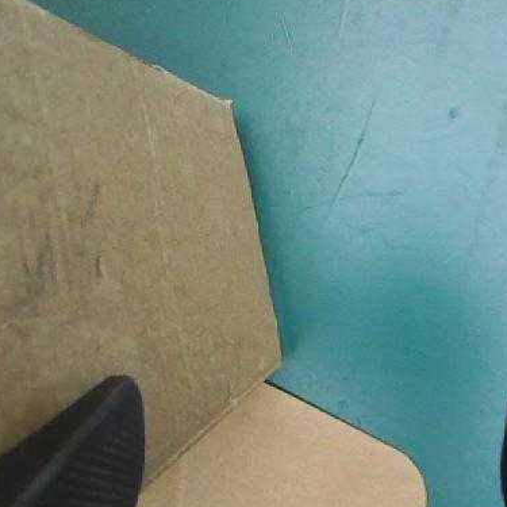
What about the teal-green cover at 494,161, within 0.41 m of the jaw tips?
Yes.
